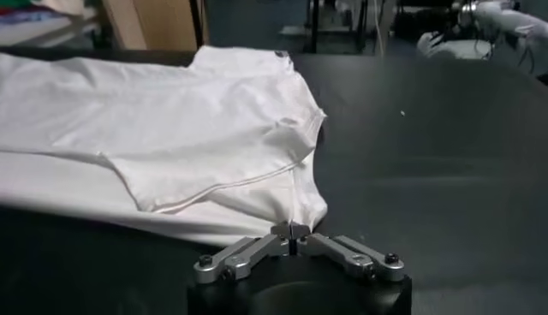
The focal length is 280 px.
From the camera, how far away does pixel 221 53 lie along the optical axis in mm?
551

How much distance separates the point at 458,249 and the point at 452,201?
54 mm

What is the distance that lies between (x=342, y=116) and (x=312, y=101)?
0.154 ft

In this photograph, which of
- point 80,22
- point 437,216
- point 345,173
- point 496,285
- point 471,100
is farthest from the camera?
point 80,22

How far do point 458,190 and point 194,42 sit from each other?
1933mm

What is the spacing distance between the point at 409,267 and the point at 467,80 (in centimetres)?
39.1

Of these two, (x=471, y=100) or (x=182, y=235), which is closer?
(x=182, y=235)

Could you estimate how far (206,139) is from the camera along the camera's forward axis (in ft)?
1.082

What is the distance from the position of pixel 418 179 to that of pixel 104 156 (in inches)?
13.29

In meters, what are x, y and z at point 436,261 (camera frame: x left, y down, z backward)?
(-0.126, 0.078, -0.219)

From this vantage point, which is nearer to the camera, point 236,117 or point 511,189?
point 511,189

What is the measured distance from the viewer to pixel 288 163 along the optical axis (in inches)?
11.62

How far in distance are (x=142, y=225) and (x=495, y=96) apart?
505mm

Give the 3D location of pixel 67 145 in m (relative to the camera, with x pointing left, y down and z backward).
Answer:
(0.252, -0.019, -0.338)

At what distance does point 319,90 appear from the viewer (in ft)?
1.462

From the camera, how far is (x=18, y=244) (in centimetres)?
24.1

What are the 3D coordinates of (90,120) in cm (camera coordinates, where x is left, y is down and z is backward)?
(25.4, -5.7, -38.4)

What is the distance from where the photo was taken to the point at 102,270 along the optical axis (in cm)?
22.1

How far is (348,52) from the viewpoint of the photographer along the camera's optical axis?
284.8 cm

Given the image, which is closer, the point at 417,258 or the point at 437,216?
the point at 417,258

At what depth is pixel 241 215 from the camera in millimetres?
261

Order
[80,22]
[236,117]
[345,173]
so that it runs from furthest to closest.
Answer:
[80,22], [236,117], [345,173]

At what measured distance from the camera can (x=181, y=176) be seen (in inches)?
11.33
